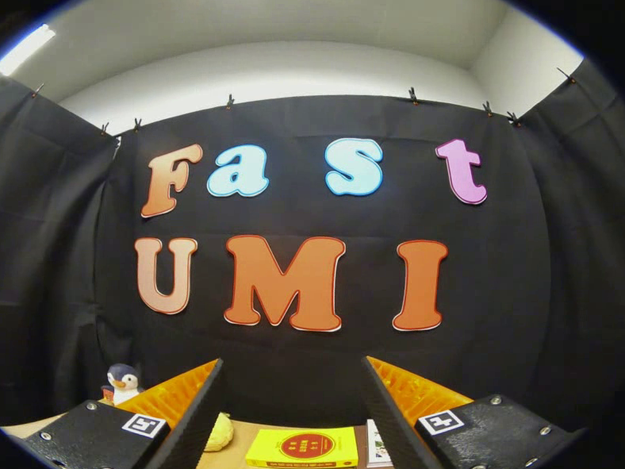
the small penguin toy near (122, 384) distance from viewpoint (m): 0.465
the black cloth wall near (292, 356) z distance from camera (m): 0.722
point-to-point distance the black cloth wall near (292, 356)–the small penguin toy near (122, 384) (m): 0.542
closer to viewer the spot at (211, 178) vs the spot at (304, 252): spot at (304, 252)
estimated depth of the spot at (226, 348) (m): 0.754
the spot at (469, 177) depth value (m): 0.806
